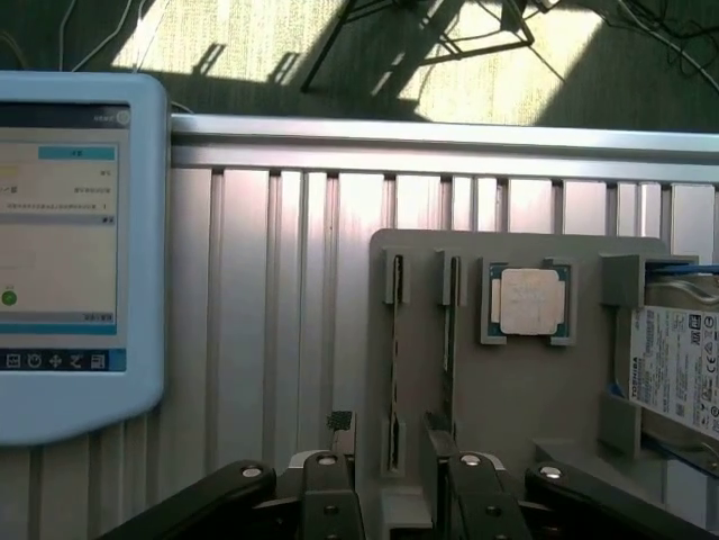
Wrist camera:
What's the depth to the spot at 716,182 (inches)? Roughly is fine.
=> 12 inches
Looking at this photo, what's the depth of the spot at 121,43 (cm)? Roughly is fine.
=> 114 centimetres
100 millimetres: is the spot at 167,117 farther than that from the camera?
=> yes
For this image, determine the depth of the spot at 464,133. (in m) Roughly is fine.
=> 0.31 metres
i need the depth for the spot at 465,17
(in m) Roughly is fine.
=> 1.15 metres
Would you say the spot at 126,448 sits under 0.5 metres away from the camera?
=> yes
